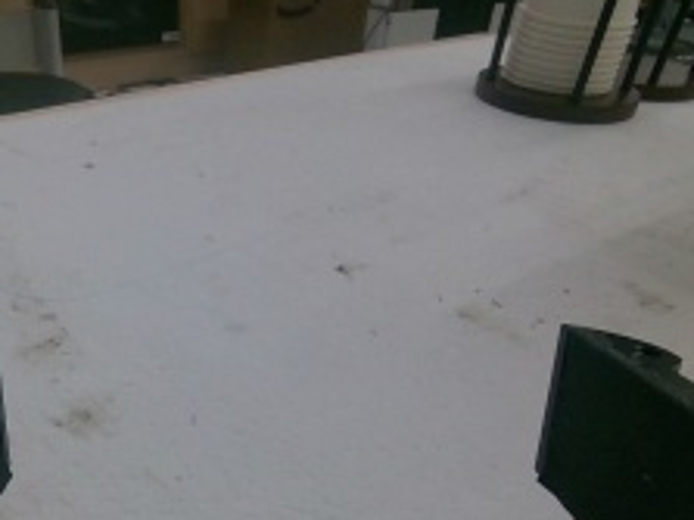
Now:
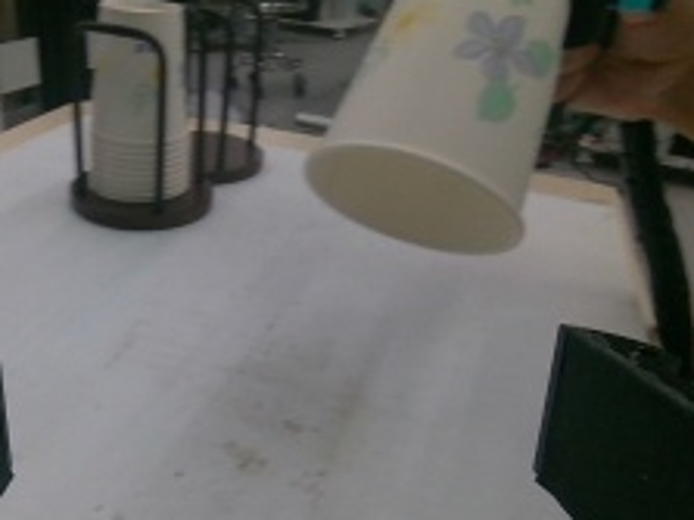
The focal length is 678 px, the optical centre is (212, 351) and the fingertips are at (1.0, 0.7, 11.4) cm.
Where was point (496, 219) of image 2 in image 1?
out of view
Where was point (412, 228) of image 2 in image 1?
out of view
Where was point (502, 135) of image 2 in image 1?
out of view
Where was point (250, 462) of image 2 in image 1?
[653, 303]
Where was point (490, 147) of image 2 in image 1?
out of view
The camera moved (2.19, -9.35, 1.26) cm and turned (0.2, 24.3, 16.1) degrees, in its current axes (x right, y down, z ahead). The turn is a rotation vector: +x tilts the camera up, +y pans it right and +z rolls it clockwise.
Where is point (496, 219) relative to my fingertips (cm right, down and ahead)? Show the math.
In image 1: out of view, so can't triangulate
Estimated depth ≈ 18.6 cm
Right of the camera = (x - centre x) · depth / focal length = (496 - 212) · 18.6 / 678 = 7.8 cm
Down from the camera = (y - centre y) · depth / focal length = (219 - 351) · 18.6 / 678 = -3.6 cm
From the fingertips = (right, down, depth) - fingertips = (7.8, -3.6, 18.6) - (1.0, 0.7, 11.4) = (6.8, -4.3, 7.2) cm
Would the fingertips close on that exact spot? no
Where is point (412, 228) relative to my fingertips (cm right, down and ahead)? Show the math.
In image 1: out of view, so can't triangulate
Estimated depth ≈ 20.7 cm
Right of the camera = (x - centre x) · depth / focal length = (412 - 212) · 20.7 / 678 = 6.1 cm
Down from the camera = (y - centre y) · depth / focal length = (228 - 351) · 20.7 / 678 = -3.8 cm
From the fingertips = (right, down, depth) - fingertips = (6.1, -3.8, 20.7) - (1.0, 0.7, 11.4) = (5.1, -4.5, 9.3) cm
Would the fingertips close on that exact spot? no
